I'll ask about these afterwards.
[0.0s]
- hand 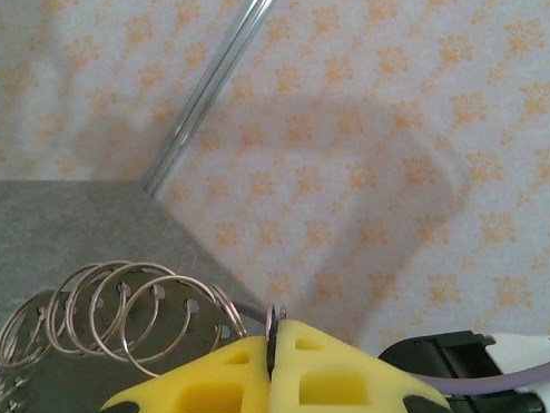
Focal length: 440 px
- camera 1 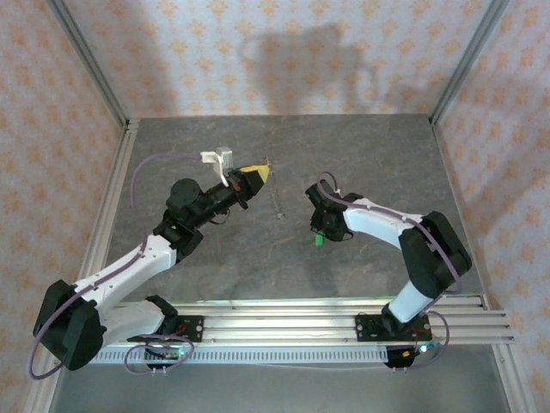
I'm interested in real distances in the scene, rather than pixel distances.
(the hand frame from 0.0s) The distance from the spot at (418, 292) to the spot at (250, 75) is 485 millimeters.
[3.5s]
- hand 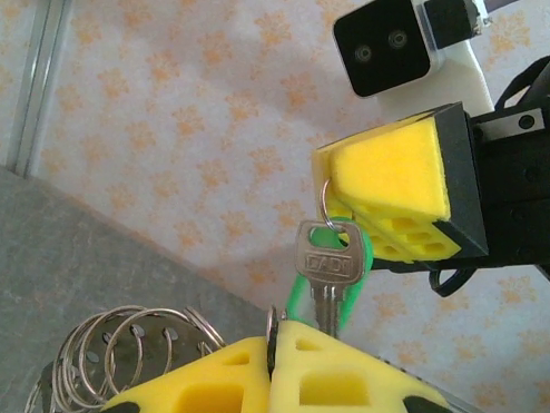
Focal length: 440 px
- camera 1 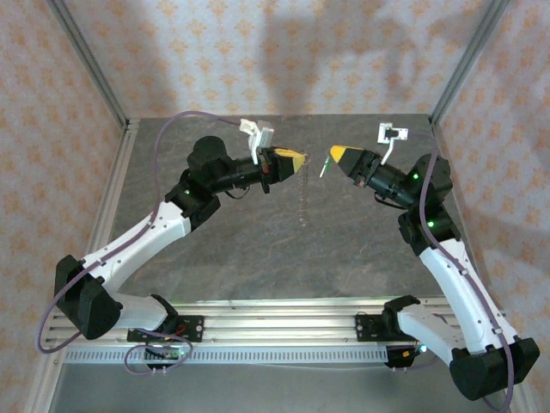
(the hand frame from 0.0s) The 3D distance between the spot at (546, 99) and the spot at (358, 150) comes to 282 millimeters.
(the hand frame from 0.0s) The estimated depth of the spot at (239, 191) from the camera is 842 millimeters.
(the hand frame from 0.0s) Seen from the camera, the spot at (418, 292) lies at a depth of 712 millimeters.
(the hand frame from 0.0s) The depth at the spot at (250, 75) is 817 millimeters.
